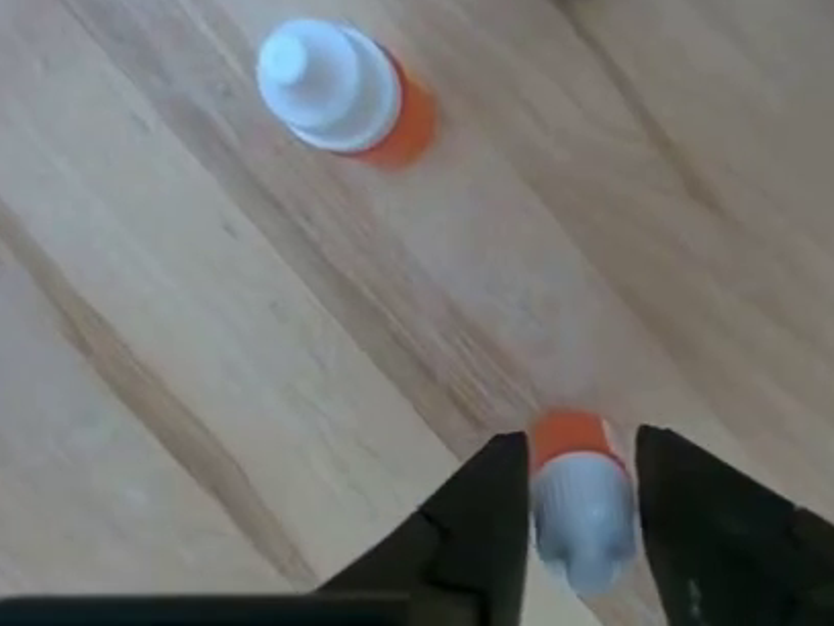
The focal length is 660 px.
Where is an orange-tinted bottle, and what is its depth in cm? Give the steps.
Location: (340, 91)
Edges: (303, 139), (386, 51)
Size in the image = √((386 − 303)² + (139 − 51)²) = 121 px
True size ≈ 1.7 cm
Distance = focal length × true size ÷ size in the image = 660 × 1.7 ÷ 121 = 9.3 cm
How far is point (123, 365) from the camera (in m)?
0.136
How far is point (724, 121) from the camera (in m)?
0.123
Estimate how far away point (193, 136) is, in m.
0.128
